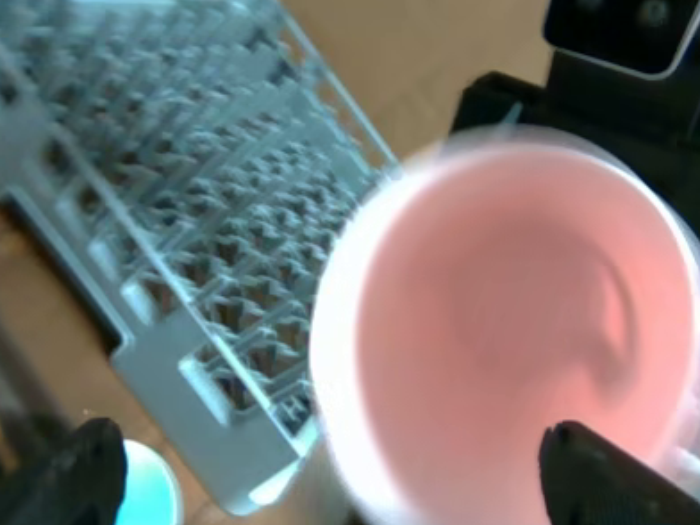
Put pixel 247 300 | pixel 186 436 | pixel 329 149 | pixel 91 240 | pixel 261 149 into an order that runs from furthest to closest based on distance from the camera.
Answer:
pixel 329 149, pixel 261 149, pixel 247 300, pixel 186 436, pixel 91 240

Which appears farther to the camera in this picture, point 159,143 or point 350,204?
point 350,204

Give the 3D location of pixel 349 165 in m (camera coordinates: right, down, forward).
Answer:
(-0.002, -0.135, 0.802)

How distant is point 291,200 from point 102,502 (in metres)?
0.623

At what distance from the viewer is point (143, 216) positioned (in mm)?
532

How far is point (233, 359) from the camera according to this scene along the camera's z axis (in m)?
0.419

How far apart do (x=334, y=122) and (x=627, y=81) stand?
63.8cm

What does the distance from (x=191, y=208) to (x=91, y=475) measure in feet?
1.737

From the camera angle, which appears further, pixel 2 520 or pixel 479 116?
pixel 479 116

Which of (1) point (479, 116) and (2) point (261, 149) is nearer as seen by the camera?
(1) point (479, 116)

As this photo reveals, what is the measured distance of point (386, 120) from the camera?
0.916 m

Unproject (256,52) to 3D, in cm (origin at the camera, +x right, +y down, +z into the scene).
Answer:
(-12.8, -28.6, 77.8)

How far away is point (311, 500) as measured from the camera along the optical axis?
1.774 feet

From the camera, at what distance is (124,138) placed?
1.847 ft

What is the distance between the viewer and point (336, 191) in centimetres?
78.7

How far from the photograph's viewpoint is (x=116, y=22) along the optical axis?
2.001 feet

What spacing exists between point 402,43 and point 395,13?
0.146 ft

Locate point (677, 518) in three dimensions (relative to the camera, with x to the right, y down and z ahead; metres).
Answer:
(0.036, 0.028, 0.065)

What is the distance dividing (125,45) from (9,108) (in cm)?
24.6

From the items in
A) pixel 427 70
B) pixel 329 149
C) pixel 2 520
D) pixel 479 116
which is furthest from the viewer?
pixel 427 70

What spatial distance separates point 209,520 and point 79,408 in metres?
0.134

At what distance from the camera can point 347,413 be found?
0.116m

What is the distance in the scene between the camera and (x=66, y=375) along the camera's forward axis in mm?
424
